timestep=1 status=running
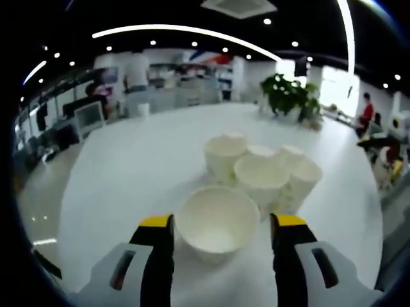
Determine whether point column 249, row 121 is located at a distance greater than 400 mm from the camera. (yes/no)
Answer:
Yes
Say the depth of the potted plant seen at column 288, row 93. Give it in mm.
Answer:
606 mm
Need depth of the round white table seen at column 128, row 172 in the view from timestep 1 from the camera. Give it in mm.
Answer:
278 mm
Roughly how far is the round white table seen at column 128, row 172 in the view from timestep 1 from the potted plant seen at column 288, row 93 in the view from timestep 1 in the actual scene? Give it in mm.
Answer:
779 mm
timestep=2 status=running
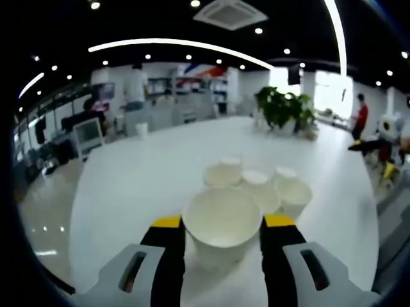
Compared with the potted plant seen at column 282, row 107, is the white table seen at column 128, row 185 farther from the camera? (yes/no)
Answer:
No
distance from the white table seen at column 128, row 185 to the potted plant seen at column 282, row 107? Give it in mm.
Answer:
786 mm
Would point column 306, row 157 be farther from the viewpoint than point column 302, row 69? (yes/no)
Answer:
No
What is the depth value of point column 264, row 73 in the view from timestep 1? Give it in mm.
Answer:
4995 mm
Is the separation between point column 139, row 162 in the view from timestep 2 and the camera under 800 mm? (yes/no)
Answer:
Yes
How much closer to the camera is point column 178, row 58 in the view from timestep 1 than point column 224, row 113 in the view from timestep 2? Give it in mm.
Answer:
1487 mm
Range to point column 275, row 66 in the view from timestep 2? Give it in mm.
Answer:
4343 mm
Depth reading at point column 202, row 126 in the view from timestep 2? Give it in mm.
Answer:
934 mm
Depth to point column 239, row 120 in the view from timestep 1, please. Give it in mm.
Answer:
681 mm
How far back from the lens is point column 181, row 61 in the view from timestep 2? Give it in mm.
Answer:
4077 mm
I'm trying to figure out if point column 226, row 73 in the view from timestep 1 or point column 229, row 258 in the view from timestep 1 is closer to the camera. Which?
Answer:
Point column 229, row 258 in the view from timestep 1
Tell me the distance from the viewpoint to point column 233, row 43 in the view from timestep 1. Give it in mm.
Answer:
4281 mm
